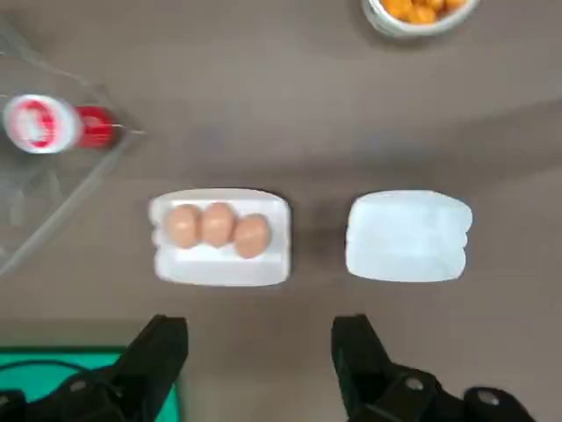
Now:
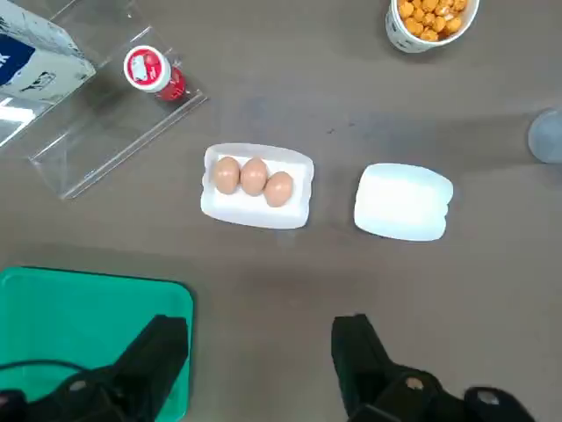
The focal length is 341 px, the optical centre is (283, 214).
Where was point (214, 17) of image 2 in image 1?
[135, 28]
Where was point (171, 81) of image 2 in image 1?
[86, 130]
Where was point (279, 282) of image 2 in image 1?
[267, 340]
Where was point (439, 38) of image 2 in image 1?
[436, 16]
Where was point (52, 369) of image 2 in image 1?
out of view
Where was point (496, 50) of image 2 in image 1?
[522, 17]
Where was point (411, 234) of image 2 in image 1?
[422, 274]
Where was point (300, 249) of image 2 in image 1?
[287, 301]
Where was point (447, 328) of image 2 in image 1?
[477, 373]
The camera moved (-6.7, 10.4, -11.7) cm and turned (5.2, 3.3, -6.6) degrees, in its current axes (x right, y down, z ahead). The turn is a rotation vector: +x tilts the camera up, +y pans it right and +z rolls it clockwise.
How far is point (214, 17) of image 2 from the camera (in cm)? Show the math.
Match in image 1: (135, 28)
Lens distortion: small
With the camera's turn undone = (135, 28) rotated by (-5.2, -3.3, 6.6) degrees = (139, 46)
Parallax in x = 139 - 214 = -75 px
Pixels from centre = 139 - 283 = -144 px
Depth = (focal length * move right - pixels from centre * move ahead) / parallax = (341 * (-6.7) - (-144) * (-11.7)) / (-75) = (-2284.7 - 1684.8) / (-75) = -3969.5 / (-75) = 52.9 cm
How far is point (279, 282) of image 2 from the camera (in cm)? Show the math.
Match in image 1: (267, 340)
Lens distortion: small
With the camera's turn undone = (267, 340) rotated by (-5.2, -3.3, 6.6) degrees = (229, 373)
Parallax in y = 373 - 282 = 91 px
Pixels from centre = 373 - 214 = 159 px
Depth = (focal length * move down - pixels from centre * move ahead) / parallax = (341 * 10.4 - 159 * (-11.7)) / 91 = (3546.4 - (-1860.3)) / 91 = 5406.7 / 91 = 59.4 cm
